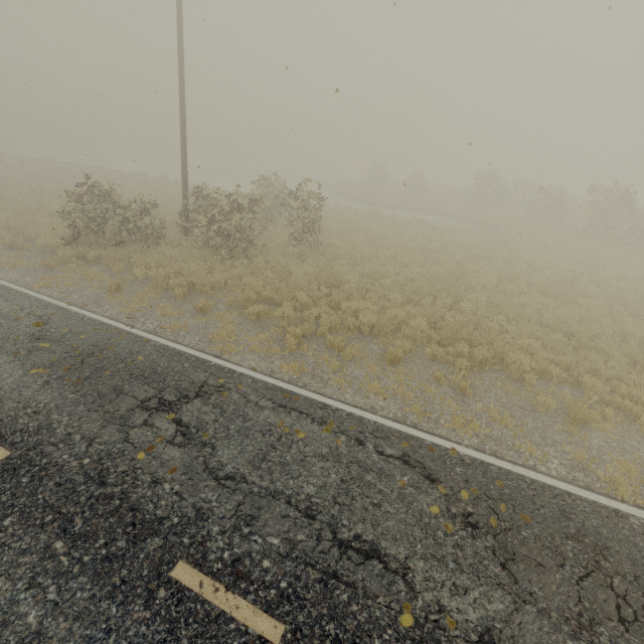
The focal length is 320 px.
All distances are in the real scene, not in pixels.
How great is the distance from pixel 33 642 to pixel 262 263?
440 inches

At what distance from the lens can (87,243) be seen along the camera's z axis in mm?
14234

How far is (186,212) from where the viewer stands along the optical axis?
48.0 feet

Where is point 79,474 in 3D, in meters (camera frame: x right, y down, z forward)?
(-3.69, 2.32, 4.91)

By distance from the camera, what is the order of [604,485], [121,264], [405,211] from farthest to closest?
[405,211] → [121,264] → [604,485]

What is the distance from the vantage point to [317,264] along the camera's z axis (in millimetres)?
13742

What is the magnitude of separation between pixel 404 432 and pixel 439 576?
2.38 meters

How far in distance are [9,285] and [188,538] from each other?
11.0 meters

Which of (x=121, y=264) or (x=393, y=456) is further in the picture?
(x=121, y=264)

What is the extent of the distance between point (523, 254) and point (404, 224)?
741 cm

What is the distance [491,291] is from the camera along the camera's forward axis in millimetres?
12422

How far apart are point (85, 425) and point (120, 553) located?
2.59 meters

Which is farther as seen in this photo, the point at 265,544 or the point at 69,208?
the point at 69,208

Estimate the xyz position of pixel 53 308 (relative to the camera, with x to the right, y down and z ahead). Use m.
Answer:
(-7.68, -0.39, 9.22)

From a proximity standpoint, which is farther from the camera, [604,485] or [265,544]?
[604,485]

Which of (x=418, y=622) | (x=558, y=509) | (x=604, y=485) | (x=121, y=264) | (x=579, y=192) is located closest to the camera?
(x=418, y=622)

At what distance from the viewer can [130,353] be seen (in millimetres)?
7625

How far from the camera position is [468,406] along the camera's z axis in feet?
23.5

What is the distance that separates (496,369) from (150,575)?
8.22 metres

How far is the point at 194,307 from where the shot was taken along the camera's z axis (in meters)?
10.2

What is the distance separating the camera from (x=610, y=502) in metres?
5.22

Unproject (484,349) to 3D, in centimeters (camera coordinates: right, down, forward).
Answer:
(442, 75, 876)
